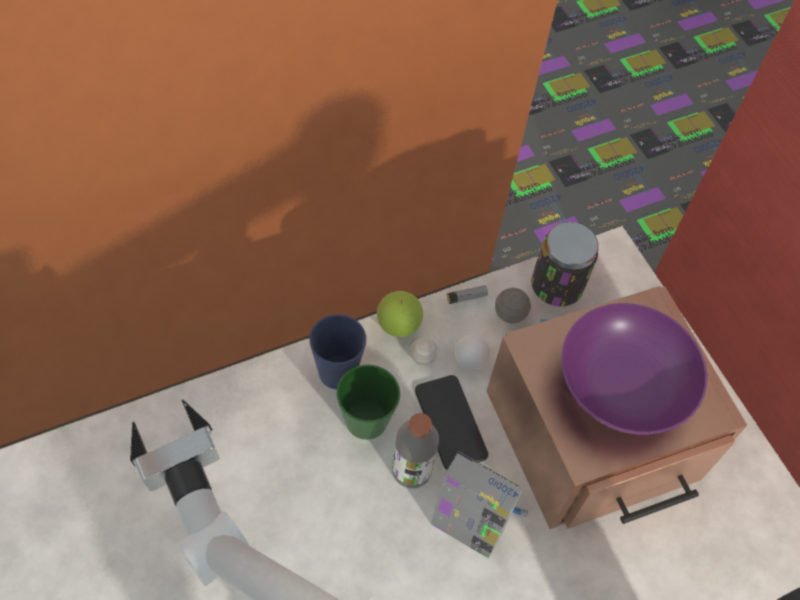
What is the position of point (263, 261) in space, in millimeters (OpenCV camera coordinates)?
(-268, -75, 1927)

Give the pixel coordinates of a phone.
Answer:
(451, 419)

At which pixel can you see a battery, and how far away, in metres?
[467, 294], 1.574 metres

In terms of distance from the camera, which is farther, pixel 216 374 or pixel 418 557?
pixel 216 374

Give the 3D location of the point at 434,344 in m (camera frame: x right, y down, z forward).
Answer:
(0.053, 0.068, 1.501)

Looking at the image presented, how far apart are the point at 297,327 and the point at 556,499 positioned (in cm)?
99.6

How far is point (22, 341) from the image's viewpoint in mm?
1806

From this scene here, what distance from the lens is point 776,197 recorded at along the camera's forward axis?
152.8cm

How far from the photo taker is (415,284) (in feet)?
7.459

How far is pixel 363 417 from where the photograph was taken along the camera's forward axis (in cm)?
146.7

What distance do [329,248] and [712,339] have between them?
763 millimetres

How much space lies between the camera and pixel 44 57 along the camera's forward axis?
4.288ft

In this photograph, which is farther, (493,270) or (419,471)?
(493,270)

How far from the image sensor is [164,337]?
2.001m

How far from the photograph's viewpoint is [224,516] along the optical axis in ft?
3.923

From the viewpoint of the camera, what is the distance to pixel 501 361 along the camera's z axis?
1.395m

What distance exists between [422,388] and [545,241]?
0.972 feet

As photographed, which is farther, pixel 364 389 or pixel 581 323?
pixel 364 389

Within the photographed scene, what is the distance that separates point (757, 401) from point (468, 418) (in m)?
0.611
